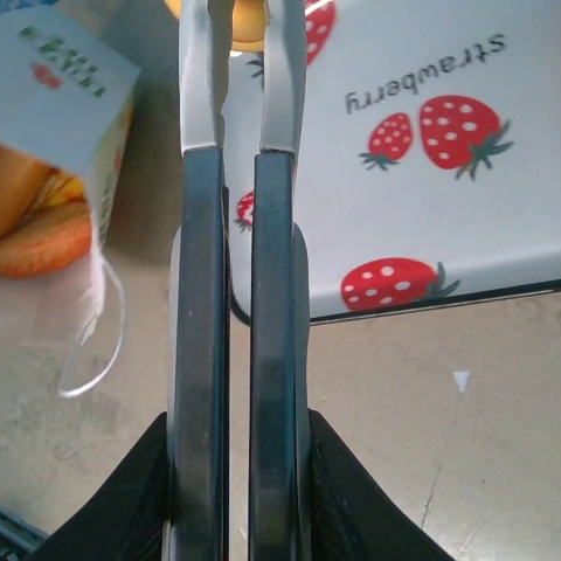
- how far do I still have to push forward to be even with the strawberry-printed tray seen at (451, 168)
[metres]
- Close to 0.234 metres.
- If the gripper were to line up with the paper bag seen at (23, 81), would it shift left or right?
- left
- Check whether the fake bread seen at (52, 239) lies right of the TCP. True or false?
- False
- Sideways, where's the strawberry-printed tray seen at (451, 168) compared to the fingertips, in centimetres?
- Maybe 14.1 centimetres right.
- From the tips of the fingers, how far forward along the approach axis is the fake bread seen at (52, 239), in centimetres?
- 31.1 centimetres along the approach axis.
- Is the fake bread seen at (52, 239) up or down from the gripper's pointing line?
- Move the gripper down.
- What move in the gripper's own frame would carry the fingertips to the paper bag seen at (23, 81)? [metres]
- You'd move 0.157 metres left, 0.047 metres up and 0.285 metres forward.
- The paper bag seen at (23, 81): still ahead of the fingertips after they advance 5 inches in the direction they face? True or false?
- True
